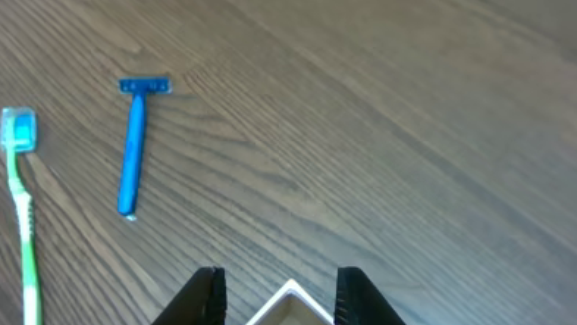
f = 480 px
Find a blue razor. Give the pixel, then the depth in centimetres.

column 134, row 146, 35.0 cm

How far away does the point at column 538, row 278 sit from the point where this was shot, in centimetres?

approximately 32.9 cm

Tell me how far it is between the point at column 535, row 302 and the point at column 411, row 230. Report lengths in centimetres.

approximately 8.9 cm

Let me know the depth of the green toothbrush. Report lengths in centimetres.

approximately 32.9 cm

